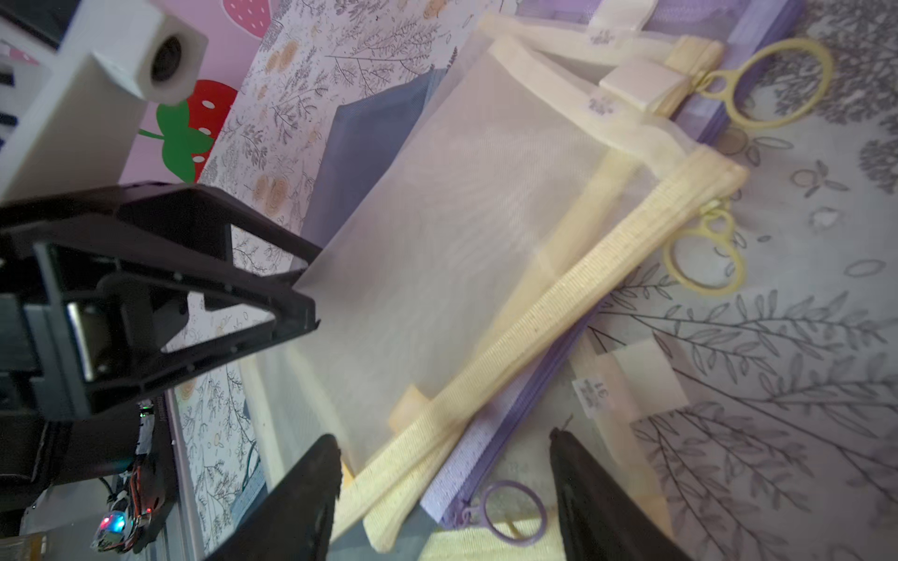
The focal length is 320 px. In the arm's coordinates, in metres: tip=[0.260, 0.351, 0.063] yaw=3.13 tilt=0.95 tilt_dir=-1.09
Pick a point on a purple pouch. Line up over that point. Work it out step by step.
Purple pouch: pixel (481, 462)
Spot straight below the gripper: (490, 442)
Gap right in the image ≈ -0.005 m
Gap up in the image ≈ -0.007 m
Image right, in the arm's axes = (cos(yaw), sin(yaw)) = (cos(3.13), sin(3.13)) = (-1.000, 0.012)
Image up, in the arm's axes = (-sin(yaw), cos(yaw)) = (-0.012, -1.000)
Move = gap right * image right + gap up * image up = -0.005 * (-1.000, 0.012) + (-0.007) * (-0.012, -1.000) = (0.005, 0.007) m
Goal = tip + move = (0.260, 0.351) + (0.005, 0.007) = (0.265, 0.358) m
Length of the move = sqrt(0.005^2 + 0.007^2) = 0.009 m
Lined up before moving (within 0.02 m)? 0.009 < 0.02, so yes
